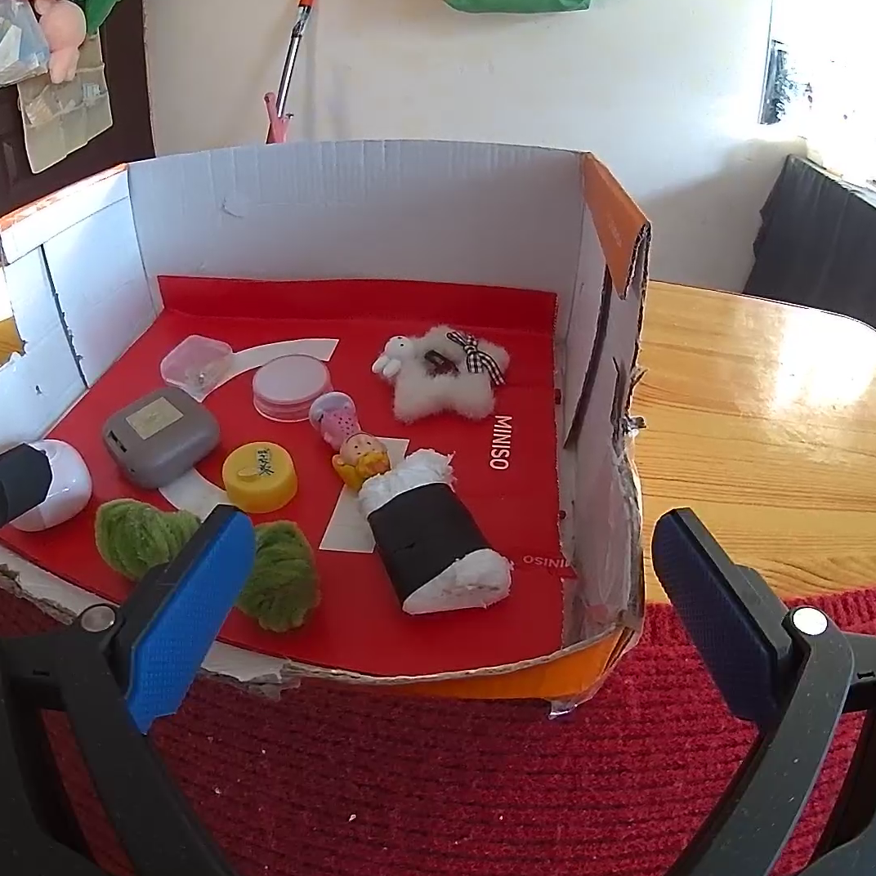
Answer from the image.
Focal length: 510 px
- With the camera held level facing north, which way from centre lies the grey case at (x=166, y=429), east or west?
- west
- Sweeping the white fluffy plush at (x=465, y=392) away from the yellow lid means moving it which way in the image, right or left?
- right
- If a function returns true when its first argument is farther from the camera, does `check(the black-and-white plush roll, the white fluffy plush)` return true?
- no
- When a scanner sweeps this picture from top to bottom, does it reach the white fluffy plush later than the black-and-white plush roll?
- no
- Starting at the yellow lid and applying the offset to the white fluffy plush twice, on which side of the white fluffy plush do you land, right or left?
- right
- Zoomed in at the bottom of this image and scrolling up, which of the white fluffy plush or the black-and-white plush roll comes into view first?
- the black-and-white plush roll
